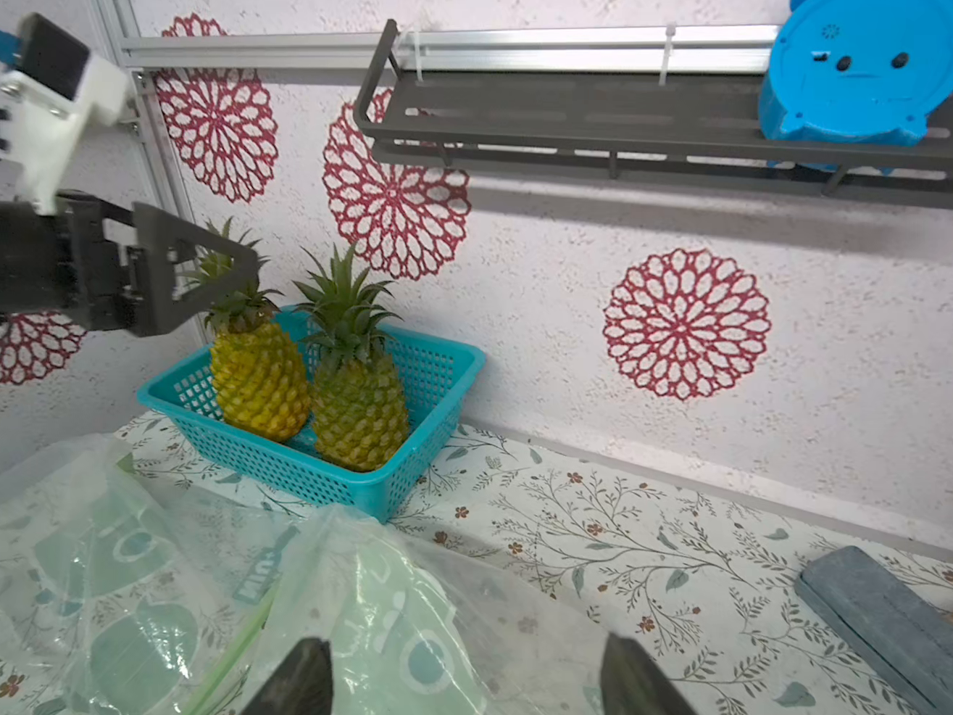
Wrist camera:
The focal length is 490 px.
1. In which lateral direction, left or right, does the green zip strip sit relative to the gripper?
I'm going with left.
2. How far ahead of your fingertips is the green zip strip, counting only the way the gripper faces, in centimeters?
About 17.6 cm along the axis.
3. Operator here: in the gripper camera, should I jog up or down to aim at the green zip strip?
In the picture, down.
